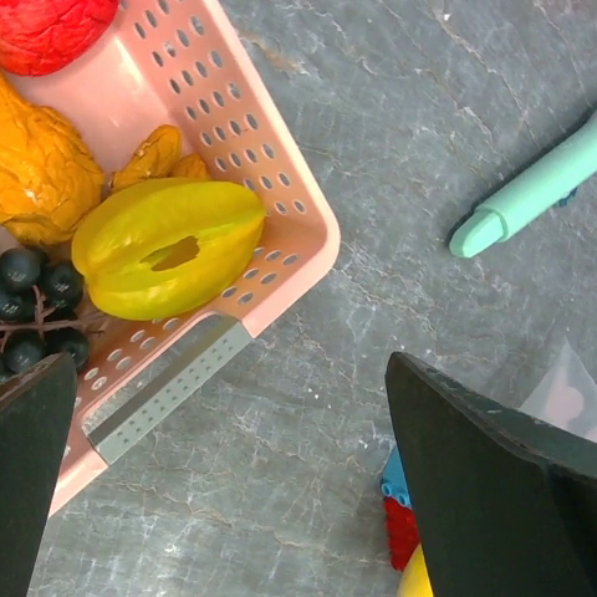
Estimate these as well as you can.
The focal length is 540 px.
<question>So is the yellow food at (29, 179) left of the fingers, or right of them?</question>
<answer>Left.</answer>
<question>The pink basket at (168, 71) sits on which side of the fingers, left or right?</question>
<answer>Left.</answer>
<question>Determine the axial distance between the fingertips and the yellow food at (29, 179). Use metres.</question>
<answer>0.111 metres.</answer>
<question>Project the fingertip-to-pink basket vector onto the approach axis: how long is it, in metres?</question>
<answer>0.169 metres.</answer>
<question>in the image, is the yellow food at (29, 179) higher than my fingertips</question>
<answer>Yes.</answer>
